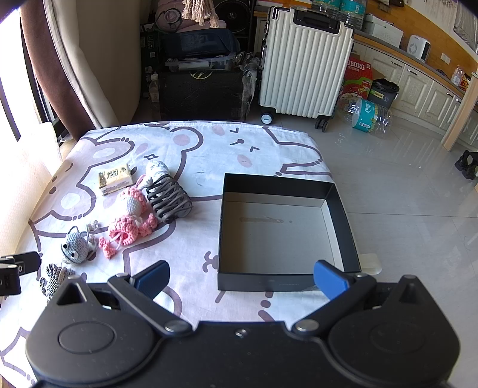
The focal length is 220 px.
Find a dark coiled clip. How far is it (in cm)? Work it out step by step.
Position in the image: (169, 195)
Edge pixels: (153, 211), (183, 189)
Apparent size = √((183 - 153)² + (211 - 189)²) = 37 px
Real size ≈ 6.2 cm
Depth = focal length · real size / apparent size = 220 · 6.2 / 37 = 36.9 cm
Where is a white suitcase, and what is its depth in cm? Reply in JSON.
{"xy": [305, 60], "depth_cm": 72.3}
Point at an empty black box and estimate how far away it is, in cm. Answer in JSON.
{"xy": [278, 185], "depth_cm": 38.4}
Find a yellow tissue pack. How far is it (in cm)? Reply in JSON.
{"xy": [116, 178], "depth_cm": 40.0}
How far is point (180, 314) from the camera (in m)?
0.280
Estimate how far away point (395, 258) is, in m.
0.570
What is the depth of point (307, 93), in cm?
84.3
